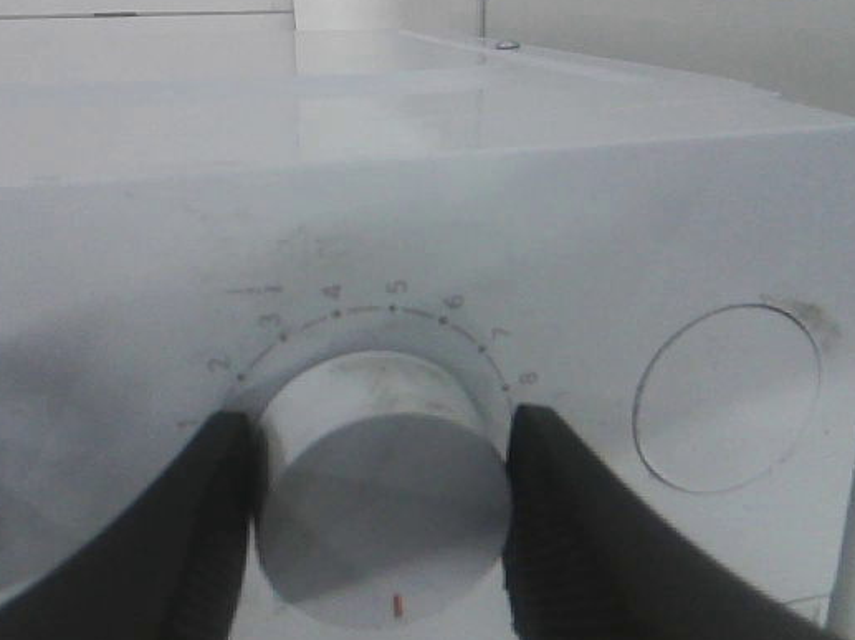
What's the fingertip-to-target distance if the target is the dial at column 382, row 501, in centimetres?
approximately 1.0 cm
